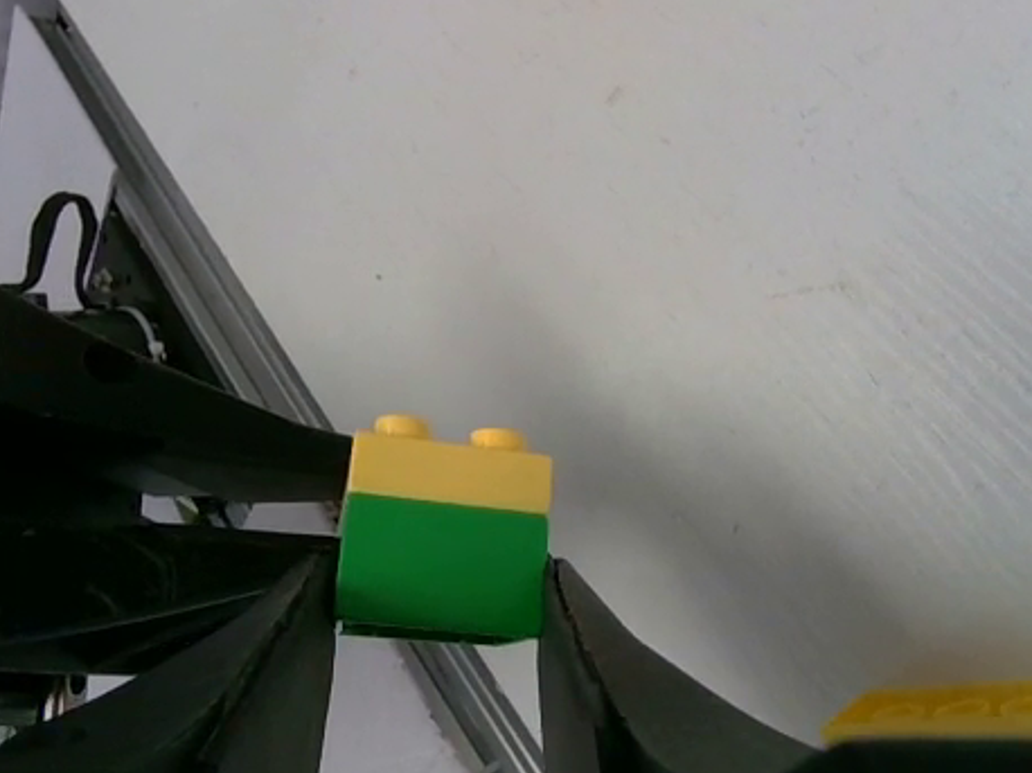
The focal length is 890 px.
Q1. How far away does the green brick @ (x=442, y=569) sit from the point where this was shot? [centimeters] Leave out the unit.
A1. 13.3

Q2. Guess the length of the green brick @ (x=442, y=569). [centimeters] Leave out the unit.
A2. 3.1

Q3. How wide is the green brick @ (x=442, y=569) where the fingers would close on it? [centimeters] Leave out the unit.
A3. 2.0

